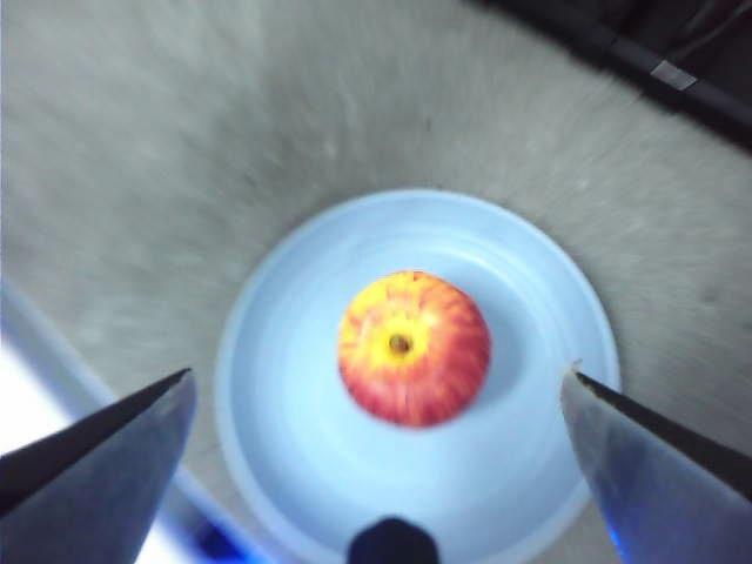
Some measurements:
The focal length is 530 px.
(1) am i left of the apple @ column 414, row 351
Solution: Yes.
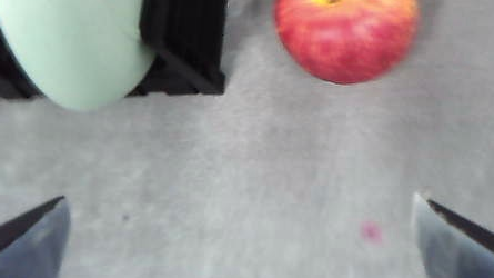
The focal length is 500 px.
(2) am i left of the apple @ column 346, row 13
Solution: Yes.
